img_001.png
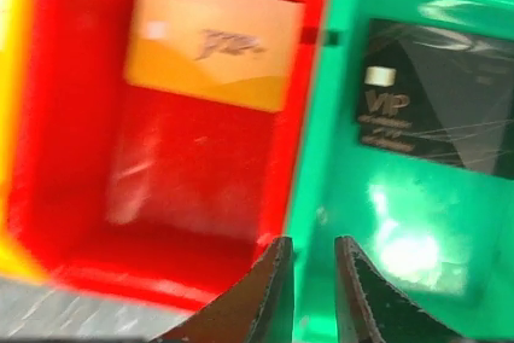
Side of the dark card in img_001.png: right.
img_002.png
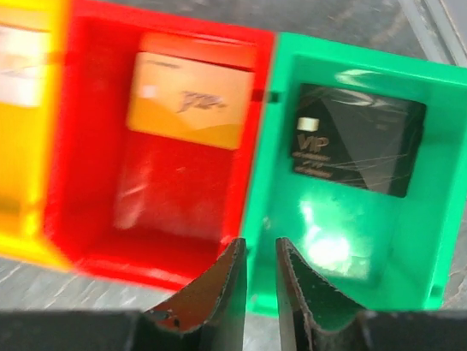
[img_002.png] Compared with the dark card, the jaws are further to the left in the image.
